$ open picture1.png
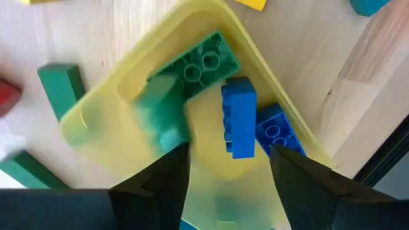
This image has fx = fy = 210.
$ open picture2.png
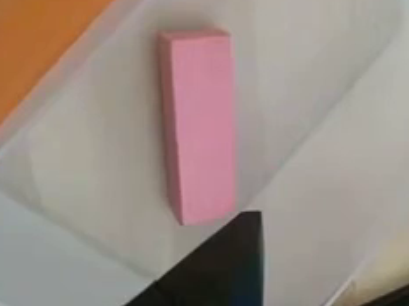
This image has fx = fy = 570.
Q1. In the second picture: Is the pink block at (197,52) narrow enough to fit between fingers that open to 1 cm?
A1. Nope.

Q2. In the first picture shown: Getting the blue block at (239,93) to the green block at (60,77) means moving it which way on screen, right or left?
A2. left

